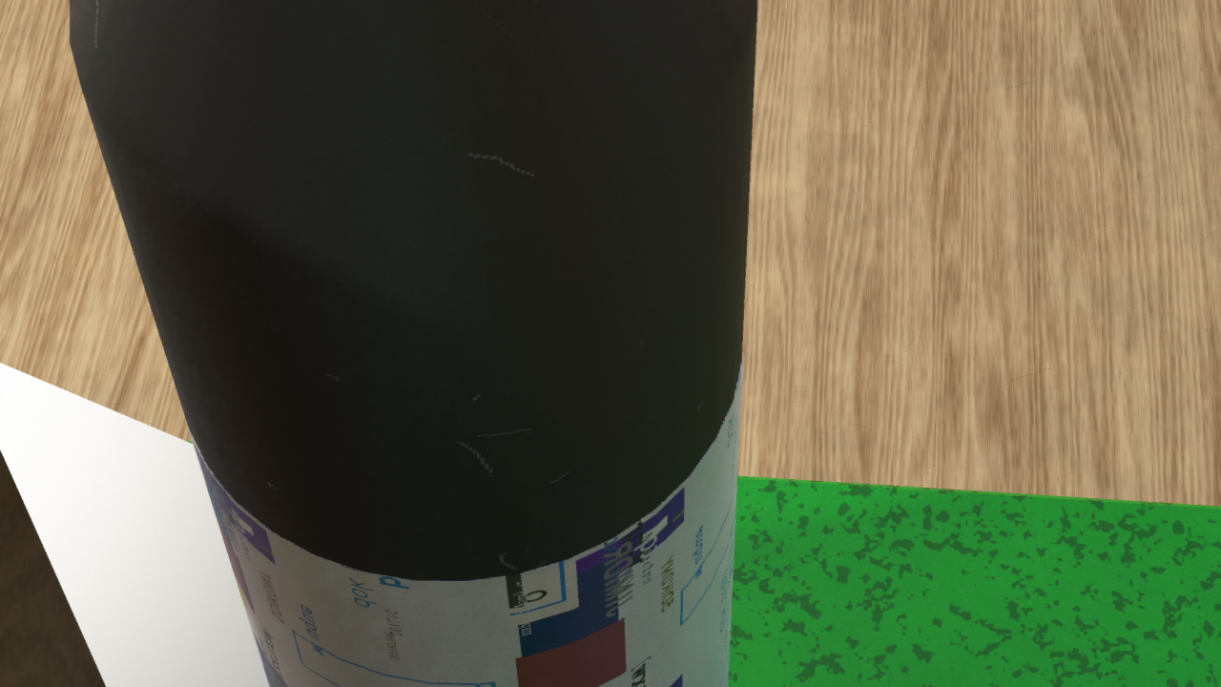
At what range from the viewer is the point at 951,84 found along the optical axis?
161.0cm

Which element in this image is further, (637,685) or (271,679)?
(271,679)

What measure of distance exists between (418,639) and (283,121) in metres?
0.109

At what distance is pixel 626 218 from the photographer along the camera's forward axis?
0.274 metres

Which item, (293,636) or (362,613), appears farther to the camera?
(293,636)

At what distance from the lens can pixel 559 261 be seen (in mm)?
272

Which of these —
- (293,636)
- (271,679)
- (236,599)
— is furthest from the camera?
(236,599)

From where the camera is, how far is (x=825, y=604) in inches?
19.75

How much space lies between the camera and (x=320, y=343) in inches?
11.07

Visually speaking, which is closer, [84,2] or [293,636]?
[84,2]

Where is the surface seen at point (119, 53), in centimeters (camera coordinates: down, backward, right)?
(-3.5, -27.1, -5.9)

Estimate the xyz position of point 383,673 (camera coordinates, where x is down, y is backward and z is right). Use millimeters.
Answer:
(52, -354, -35)

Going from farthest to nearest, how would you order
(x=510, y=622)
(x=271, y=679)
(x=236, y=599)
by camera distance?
(x=236, y=599) > (x=271, y=679) > (x=510, y=622)

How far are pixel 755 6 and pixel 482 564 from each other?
0.091 meters

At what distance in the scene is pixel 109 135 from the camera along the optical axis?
10.84 inches

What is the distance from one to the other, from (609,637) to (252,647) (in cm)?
16.3

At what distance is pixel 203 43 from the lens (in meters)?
0.259

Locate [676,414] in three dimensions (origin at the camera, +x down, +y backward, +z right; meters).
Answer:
(0.010, -0.319, 0.009)

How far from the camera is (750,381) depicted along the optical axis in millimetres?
1465

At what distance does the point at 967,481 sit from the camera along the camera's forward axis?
1.418 metres

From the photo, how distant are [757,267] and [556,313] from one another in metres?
1.244

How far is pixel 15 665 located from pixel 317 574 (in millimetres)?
48

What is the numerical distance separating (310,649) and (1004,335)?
3.817ft
